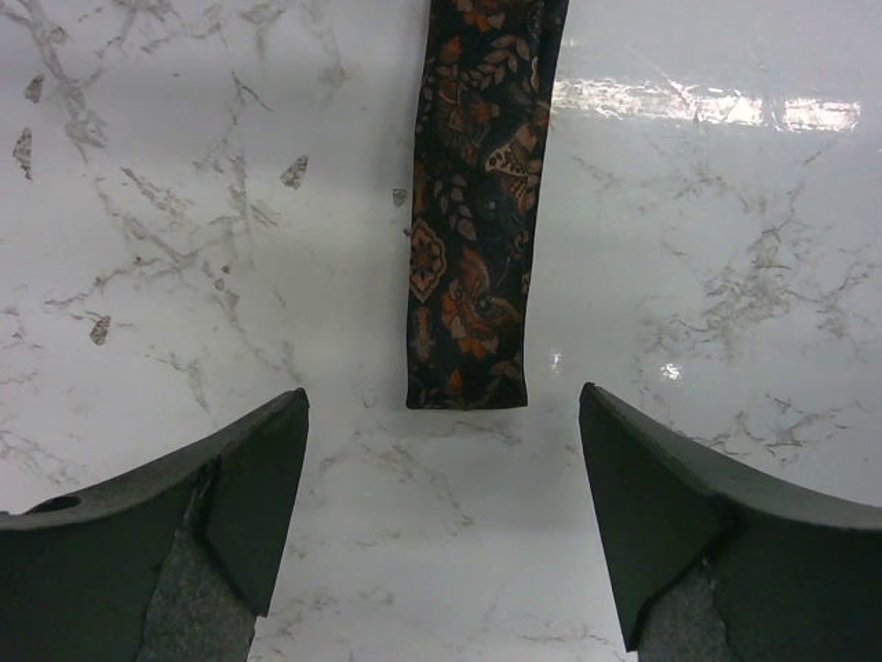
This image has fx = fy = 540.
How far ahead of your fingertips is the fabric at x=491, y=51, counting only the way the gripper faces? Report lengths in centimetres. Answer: About 7.1 centimetres, forward only.
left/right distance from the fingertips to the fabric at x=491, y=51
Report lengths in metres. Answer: Should be 0.013 metres to the right.
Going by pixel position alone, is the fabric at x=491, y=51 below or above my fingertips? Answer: The fabric at x=491, y=51 appears above the fingertips in the photo.
